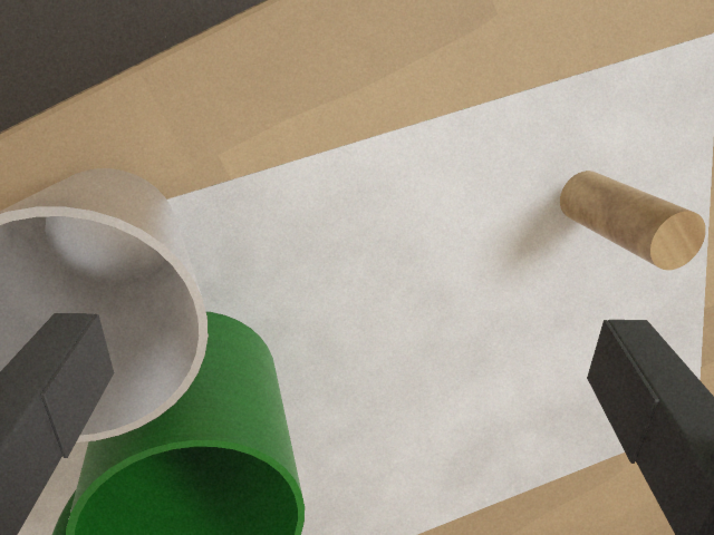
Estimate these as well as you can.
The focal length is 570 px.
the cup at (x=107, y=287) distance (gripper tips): 20.5 centimeters
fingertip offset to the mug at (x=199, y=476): 8.5 centimeters left; 18.5 centimeters down; 12.0 centimeters forward
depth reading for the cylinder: 27.3 centimeters
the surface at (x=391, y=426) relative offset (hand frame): 2.3 centimeters right; 20.3 centimeters down; 17.3 centimeters forward
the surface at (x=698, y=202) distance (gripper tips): 32.8 centimeters
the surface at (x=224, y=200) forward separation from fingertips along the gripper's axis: 16.9 centimeters
